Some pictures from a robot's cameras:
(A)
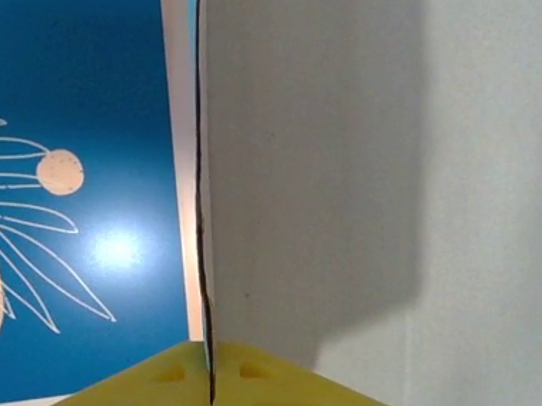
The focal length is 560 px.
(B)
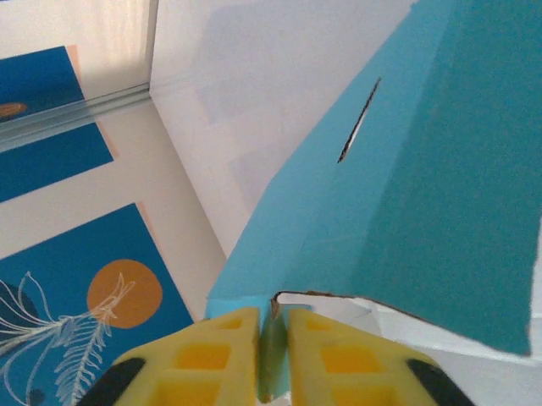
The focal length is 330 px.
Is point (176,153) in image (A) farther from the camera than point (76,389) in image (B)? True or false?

False

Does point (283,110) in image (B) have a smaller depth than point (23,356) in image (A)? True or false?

True

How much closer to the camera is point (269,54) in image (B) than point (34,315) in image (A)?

170 millimeters

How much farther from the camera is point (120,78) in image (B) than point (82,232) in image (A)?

265 millimeters

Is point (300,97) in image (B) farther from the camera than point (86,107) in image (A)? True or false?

False

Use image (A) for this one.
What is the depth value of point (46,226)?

~424 millimeters

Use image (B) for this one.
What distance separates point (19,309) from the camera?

~693 millimeters

